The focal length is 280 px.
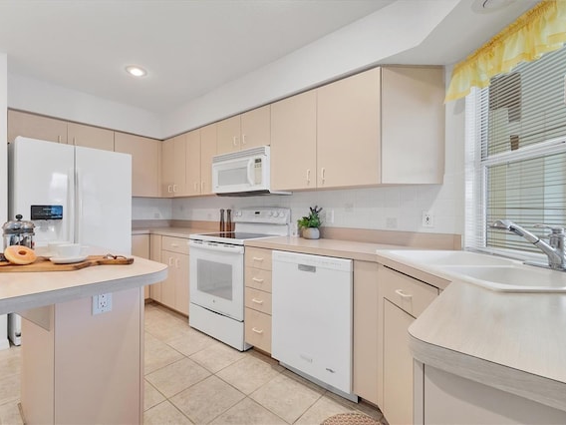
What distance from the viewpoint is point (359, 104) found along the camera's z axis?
6.52 feet

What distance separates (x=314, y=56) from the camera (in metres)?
2.19

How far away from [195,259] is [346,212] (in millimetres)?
1496

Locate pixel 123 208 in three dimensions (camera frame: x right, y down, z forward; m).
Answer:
(-1.66, -0.05, 2.80)

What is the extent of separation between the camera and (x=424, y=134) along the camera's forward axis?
6.38 feet

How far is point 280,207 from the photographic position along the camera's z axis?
2816 mm

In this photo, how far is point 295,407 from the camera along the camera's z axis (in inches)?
66.8

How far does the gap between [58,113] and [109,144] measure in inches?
21.6

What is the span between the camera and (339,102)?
2.08 meters

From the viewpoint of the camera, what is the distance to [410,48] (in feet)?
5.71

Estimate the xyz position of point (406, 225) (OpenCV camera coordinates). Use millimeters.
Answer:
(904, 100, 2107)

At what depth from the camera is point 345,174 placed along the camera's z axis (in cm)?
206

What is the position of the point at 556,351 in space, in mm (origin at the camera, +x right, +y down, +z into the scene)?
(450, 229, 482)

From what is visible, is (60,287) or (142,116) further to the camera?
(142,116)

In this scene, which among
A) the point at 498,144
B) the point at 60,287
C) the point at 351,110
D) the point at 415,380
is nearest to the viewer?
the point at 415,380

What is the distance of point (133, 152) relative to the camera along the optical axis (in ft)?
11.3

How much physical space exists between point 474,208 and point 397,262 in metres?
0.78

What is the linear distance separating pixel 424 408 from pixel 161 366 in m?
2.10

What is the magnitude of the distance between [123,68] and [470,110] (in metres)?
2.87

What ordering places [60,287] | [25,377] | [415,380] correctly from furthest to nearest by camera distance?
[25,377] → [60,287] → [415,380]

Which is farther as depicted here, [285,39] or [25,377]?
[285,39]

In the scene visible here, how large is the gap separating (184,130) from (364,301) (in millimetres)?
2858
